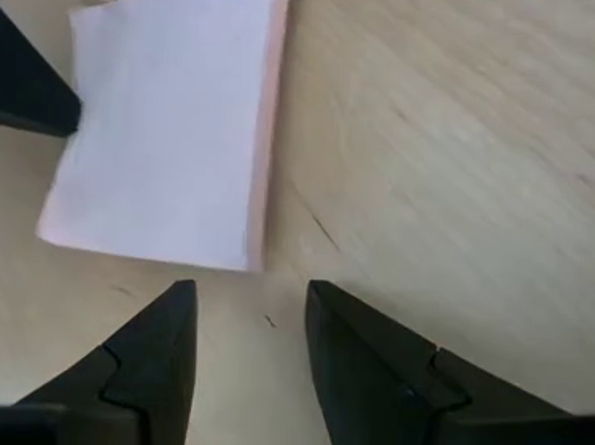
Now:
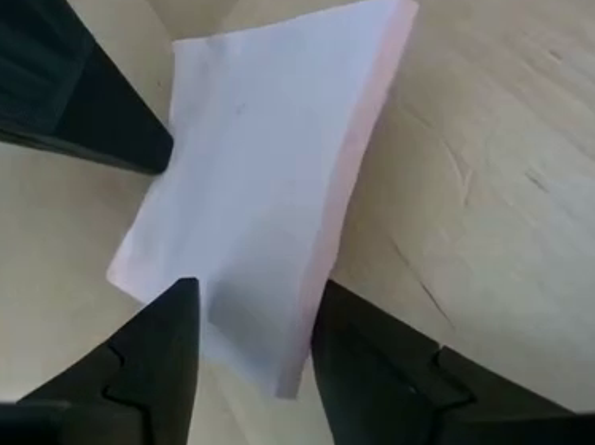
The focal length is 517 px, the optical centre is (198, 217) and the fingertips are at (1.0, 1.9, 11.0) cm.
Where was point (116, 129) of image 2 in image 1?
[24, 91]
